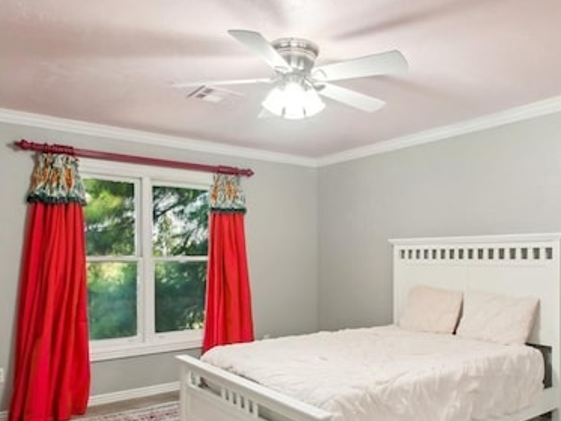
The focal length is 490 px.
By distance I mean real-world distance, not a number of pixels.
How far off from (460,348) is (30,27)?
9.96 ft

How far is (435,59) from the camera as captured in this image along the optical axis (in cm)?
278

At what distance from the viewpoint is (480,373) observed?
2.70m

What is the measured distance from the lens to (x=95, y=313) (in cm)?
448

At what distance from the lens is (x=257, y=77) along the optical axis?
3.20m

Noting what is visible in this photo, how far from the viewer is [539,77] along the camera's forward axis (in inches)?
117

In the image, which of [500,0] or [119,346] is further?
[119,346]

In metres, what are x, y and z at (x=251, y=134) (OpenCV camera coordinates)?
(-0.24, -0.68, 4.64)

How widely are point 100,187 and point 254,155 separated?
60.7 inches

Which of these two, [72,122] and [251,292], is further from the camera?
[251,292]

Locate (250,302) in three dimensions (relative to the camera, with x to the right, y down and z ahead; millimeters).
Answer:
(-287, 932, 4904)

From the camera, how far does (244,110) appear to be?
3.90 meters

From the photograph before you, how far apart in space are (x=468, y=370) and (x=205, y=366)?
5.36 feet

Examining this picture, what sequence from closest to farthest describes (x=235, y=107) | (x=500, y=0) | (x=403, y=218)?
1. (x=500, y=0)
2. (x=235, y=107)
3. (x=403, y=218)

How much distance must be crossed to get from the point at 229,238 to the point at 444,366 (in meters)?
2.74

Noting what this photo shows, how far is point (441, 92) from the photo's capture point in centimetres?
333

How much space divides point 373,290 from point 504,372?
2121mm

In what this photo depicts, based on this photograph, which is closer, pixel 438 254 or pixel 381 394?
pixel 381 394

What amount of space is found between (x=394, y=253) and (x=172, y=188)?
224cm

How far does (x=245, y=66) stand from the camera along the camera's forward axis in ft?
9.82

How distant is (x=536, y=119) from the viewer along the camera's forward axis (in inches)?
140

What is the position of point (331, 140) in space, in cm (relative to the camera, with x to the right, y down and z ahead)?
(51, -67, 481)

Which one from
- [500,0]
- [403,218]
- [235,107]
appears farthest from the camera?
[403,218]
